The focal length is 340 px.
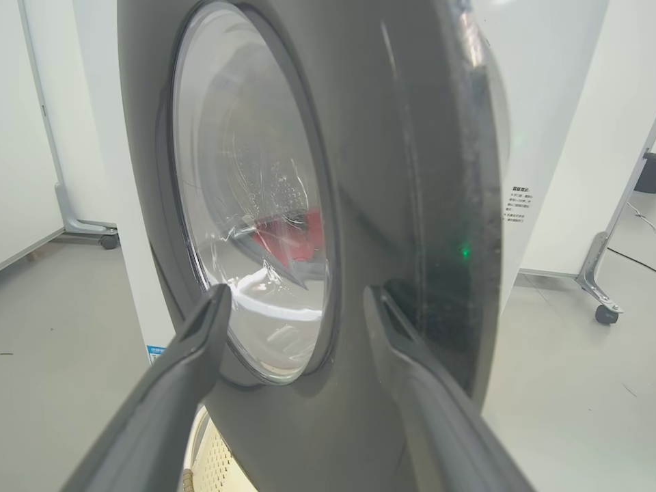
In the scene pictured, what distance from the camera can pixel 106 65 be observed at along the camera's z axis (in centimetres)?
38.2

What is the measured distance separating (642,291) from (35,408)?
1.761 metres

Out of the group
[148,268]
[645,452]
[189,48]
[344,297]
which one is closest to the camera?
[344,297]

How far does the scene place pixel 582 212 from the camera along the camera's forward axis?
102.0 centimetres

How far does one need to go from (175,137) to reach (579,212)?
1155mm

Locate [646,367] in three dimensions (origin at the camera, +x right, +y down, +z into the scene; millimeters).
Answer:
(784, 300, 819)

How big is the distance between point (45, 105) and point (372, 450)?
1.330 m

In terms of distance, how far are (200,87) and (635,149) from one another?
46.77 inches

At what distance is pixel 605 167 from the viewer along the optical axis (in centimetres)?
96.4

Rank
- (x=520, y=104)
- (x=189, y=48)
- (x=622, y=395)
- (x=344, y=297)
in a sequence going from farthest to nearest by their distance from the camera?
(x=622, y=395), (x=520, y=104), (x=189, y=48), (x=344, y=297)

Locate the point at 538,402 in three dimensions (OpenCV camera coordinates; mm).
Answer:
(441, 329, 700)

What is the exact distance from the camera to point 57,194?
1.065 m

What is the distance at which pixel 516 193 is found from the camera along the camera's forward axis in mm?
422

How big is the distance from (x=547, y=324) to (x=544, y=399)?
31.0 cm

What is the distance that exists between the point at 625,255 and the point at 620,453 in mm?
1159

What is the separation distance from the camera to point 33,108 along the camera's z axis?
911 millimetres

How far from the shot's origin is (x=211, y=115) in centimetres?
22.8

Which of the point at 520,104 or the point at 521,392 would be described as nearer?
the point at 520,104

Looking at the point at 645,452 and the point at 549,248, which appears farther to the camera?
the point at 549,248

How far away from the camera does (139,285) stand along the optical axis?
507 mm

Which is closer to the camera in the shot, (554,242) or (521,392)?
(521,392)

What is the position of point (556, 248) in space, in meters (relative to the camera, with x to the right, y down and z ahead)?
(0.712, 0.008, 1.071)

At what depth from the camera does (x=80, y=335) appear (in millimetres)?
743
